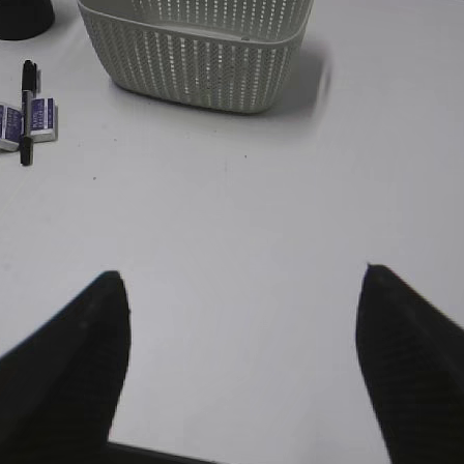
wrist-cam vertical offset from the gripper axis to the basket seen at [198, 35] (centimeters; positive means down): -2.6
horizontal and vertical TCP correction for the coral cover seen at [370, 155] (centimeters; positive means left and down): can't see any coral cover
